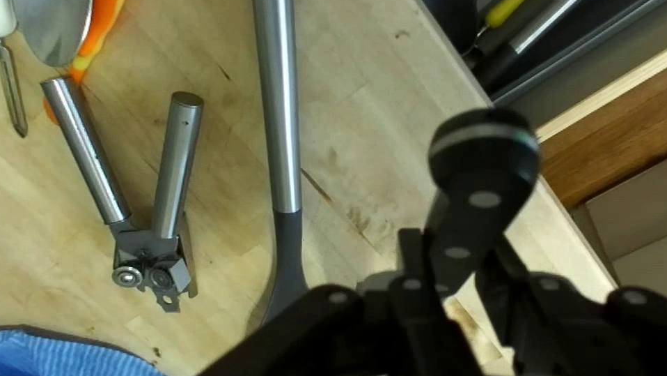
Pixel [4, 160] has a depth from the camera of 38.8 centimetres.
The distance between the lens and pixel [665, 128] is 109.3 centimetres.
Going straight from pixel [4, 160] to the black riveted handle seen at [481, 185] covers 38.9 centimetres.
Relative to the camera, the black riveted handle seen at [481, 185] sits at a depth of 11.4 centimetres.
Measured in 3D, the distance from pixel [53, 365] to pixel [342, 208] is 31.4 centimetres.
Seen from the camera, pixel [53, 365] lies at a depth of 45.9 centimetres.
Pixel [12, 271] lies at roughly 44.1 centimetres from the camera.
